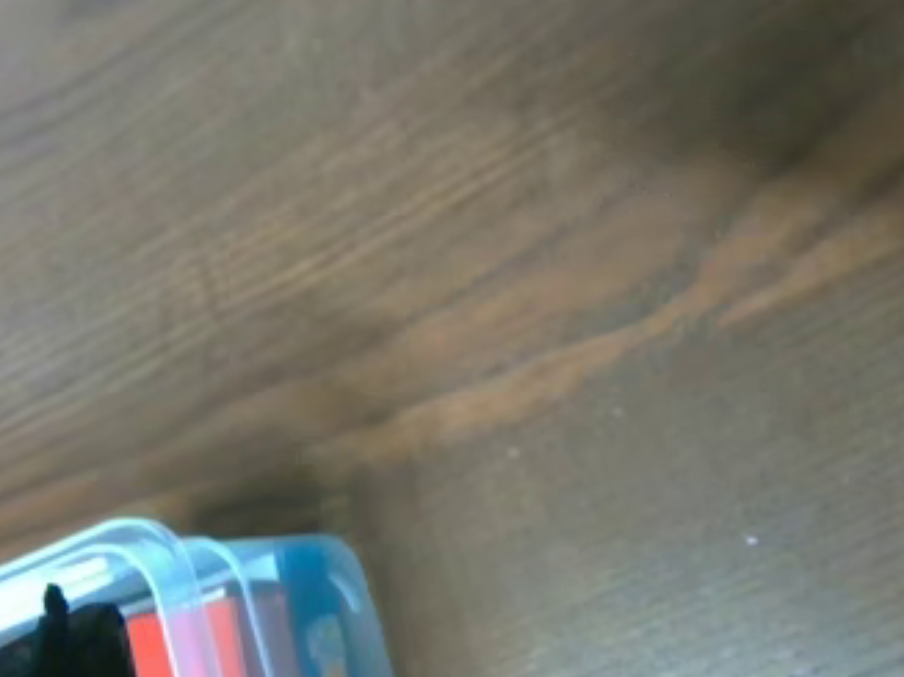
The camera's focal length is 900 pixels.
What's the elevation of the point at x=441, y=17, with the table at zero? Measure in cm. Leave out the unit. 0.0
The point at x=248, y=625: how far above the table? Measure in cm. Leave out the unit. 5.7
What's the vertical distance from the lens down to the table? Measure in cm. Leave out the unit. 27.2
